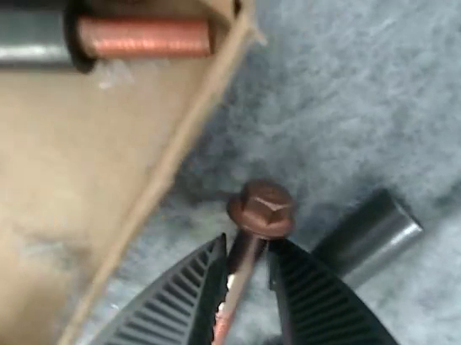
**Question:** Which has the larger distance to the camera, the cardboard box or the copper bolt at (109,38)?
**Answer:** the cardboard box

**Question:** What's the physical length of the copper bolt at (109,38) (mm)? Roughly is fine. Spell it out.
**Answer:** thirty-eight millimetres

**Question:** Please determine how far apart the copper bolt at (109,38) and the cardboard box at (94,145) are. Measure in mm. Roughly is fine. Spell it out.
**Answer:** thirty-nine millimetres

